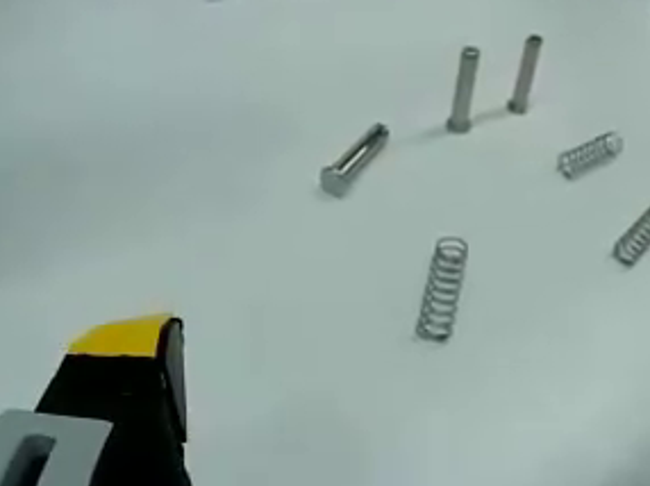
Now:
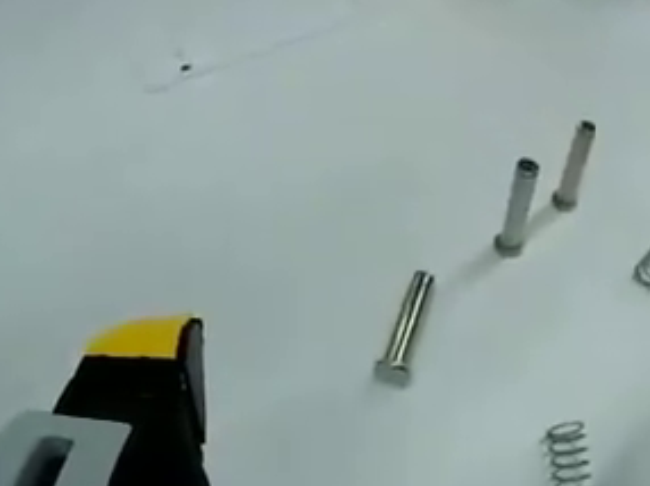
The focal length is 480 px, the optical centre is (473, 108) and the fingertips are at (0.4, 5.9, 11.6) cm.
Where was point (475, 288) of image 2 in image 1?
[422, 147]
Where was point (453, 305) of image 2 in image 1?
[400, 153]
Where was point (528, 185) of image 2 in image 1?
[470, 71]
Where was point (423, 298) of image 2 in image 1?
[377, 142]
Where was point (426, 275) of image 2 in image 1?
[384, 128]
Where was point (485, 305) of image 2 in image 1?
[425, 158]
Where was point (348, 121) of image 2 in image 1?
[364, 36]
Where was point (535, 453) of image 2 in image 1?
[424, 261]
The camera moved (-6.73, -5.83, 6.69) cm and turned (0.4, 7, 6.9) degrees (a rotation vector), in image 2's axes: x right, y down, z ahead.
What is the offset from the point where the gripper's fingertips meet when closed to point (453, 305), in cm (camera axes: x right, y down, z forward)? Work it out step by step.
Match in image 1: (400, 153)
Lens distortion: too large to triangulate
Depth ≈ 22.2 cm
Right of the camera ≈ -1.0 cm
Down from the camera ≈ 9.7 cm
Offset = (right, down, depth) - fingertips = (-1.0, 9.7, 22.2) - (0.4, 5.9, 11.6) = (-1.4, 3.8, 10.6) cm
Is that point where the fingertips would close? no
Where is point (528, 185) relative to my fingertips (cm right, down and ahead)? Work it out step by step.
Match in image 1: (470, 71)
Lens distortion: small
Corrected for the turn = (470, 71) rotated by (-0.4, -7, -6.9) degrees = (407, 78)
Shift in x = 407 - 528 = -121 px
Pixels from centre = 407 - 473 = -66 px
Depth = (focal length · move right - pixels from centre · move ahead) / shift = (480 · (-6.73) - (-66) · 6.69) / (-121) = (-3230.4 - (-441.54)) / (-121) = -2788.86 / (-121) = 23.0 cm
Right of the camera = (x - centre x) · depth / focal length = (528 - 473) · 23.0 / 480 = 2.6 cm
Down from the camera = (y - centre y) · depth / focal length = (185 - 108) · 23.0 / 480 = 3.7 cm
Offset = (right, down, depth) - fingertips = (2.6, 3.7, 23.0) - (0.4, 5.9, 11.6) = (2.2, -2.2, 11.4) cm
Is that point where the fingertips would close? no
